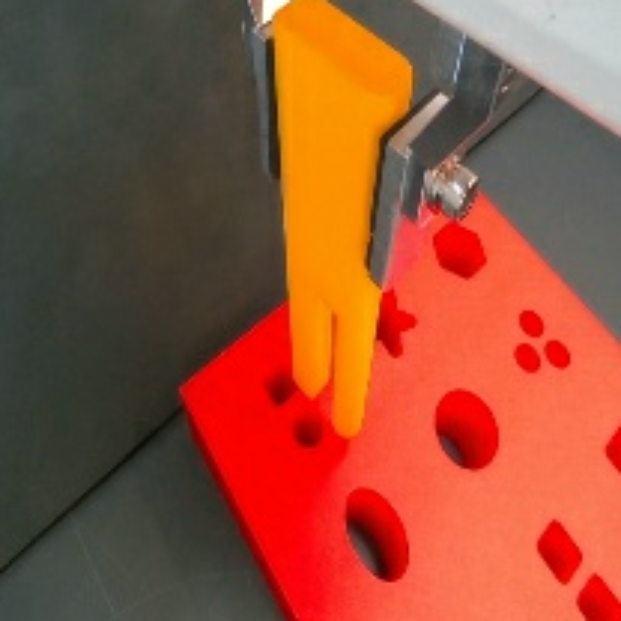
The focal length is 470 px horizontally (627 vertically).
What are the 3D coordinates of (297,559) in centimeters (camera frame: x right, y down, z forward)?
(-0.6, 9.0, 22.5)

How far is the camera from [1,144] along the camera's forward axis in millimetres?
226

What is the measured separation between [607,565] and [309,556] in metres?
0.150

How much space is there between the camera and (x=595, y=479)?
25.4 centimetres

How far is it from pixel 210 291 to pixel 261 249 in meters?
0.041

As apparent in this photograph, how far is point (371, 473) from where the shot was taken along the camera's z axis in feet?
0.805

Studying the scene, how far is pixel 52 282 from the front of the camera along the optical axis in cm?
24.7

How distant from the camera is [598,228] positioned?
0.401 meters

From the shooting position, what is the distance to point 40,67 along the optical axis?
23.1cm

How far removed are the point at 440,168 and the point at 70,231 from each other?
21.5cm

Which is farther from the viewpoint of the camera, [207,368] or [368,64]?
[207,368]

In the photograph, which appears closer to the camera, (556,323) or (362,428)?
(362,428)

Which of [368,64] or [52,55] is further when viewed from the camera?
[52,55]

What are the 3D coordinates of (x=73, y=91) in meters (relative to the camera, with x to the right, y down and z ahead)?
(-0.124, -0.086, 0.240)

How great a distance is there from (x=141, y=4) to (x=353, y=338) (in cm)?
19.1

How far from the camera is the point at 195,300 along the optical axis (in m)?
0.293

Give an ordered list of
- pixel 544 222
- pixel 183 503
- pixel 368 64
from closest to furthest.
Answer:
pixel 368 64
pixel 183 503
pixel 544 222

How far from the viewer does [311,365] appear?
210 millimetres

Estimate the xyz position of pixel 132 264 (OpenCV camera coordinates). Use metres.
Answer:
(-0.103, -0.020, 0.269)

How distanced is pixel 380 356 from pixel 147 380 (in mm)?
140

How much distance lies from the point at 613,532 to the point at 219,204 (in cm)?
25.9

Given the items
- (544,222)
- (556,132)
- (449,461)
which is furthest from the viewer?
(556,132)

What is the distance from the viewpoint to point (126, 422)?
0.279m
